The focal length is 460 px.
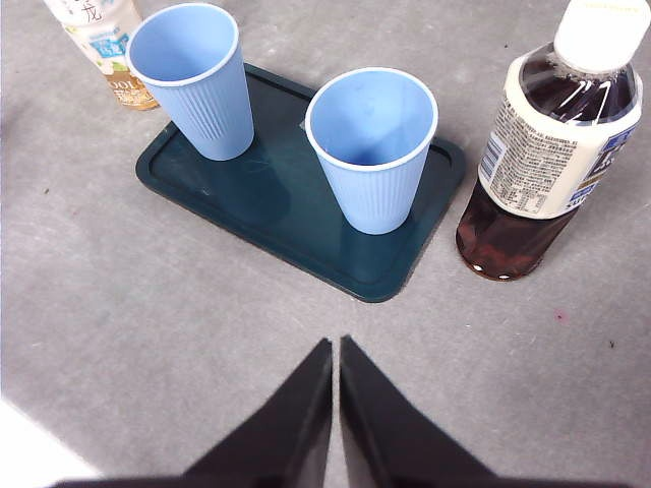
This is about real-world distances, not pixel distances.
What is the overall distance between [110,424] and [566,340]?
0.33 metres

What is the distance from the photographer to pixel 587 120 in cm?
19.3

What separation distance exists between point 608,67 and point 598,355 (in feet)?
0.70

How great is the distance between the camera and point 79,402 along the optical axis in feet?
1.11

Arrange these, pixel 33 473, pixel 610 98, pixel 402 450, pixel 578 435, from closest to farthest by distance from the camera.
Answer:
pixel 402 450 < pixel 610 98 < pixel 578 435 < pixel 33 473

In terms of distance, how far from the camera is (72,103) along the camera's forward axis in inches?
18.83

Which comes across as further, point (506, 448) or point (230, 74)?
point (230, 74)

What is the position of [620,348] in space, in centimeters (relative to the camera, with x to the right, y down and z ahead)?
(19.9, 7.3, 31.9)

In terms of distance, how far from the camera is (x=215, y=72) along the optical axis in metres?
0.32

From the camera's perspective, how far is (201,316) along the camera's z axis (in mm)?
360

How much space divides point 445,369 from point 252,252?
17.6cm

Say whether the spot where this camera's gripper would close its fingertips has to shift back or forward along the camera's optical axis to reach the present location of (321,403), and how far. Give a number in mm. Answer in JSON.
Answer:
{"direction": "back", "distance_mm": 29}

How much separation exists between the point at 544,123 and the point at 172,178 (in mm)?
323

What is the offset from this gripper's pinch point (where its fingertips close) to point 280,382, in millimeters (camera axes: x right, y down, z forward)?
(-40, 72, 209)

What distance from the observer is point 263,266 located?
0.37 meters

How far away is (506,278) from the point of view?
0.34 m

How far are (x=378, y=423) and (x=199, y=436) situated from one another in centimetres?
28.2

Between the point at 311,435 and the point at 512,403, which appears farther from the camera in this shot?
the point at 512,403

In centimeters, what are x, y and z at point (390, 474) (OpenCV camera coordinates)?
(0.8, 3.3, 6.6)

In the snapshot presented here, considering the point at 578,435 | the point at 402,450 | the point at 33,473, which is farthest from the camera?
the point at 33,473

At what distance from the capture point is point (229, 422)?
0.32 m

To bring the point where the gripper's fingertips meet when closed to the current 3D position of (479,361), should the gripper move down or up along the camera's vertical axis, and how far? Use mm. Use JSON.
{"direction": "down", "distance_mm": 54}

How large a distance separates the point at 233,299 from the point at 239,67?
0.18m

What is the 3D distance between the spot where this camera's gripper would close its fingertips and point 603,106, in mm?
156

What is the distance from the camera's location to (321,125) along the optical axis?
1.023ft

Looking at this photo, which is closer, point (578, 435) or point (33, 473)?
point (578, 435)

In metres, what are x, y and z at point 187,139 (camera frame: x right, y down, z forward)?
(-0.138, -0.097, 0.435)
